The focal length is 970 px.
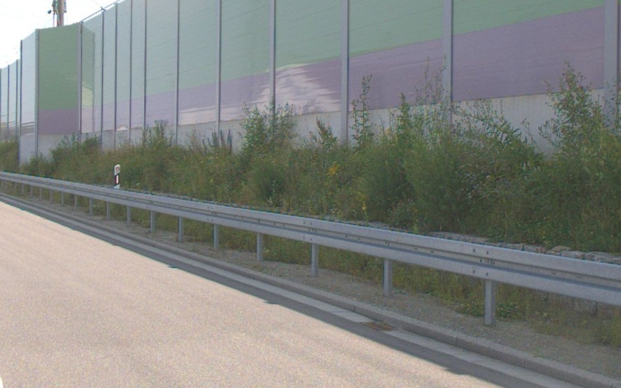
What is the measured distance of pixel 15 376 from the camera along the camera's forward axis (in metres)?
6.86

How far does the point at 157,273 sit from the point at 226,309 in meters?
3.20

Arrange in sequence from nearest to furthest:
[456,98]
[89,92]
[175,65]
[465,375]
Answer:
[465,375] → [456,98] → [175,65] → [89,92]

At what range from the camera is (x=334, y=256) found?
44.7 feet

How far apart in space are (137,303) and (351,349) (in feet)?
10.0

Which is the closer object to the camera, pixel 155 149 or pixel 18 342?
pixel 18 342

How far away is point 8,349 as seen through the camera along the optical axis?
25.7 ft

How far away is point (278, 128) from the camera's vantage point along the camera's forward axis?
21.8 meters

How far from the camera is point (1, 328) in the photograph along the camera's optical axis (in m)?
8.76

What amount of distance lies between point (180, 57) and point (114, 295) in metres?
18.9

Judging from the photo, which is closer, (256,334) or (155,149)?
(256,334)

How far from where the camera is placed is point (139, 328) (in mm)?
8923

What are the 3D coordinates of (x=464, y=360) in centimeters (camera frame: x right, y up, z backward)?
(124, -127, -786)

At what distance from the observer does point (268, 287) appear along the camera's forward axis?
1199cm

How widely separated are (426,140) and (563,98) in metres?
1.95

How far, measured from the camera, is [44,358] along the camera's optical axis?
7.38 metres

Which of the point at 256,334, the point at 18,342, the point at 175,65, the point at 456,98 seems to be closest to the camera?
the point at 18,342

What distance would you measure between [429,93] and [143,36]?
2014cm

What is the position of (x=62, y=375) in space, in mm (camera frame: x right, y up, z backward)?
(-1772, -1229, -6982)

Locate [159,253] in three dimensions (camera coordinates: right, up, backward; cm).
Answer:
(-249, -93, -1604)

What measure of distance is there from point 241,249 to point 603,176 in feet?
24.1

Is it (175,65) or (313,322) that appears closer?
(313,322)

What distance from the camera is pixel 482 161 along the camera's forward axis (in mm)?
13718
